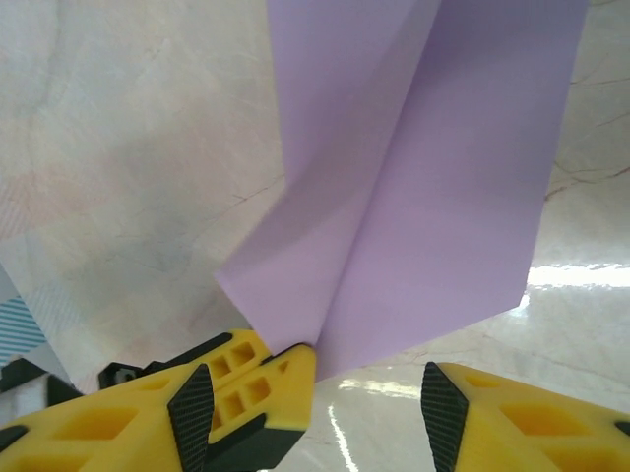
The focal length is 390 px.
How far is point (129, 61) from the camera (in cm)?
19.7
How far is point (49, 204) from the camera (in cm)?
34.1
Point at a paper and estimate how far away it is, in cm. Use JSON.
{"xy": [364, 267], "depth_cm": 16.4}
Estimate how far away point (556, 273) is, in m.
0.121
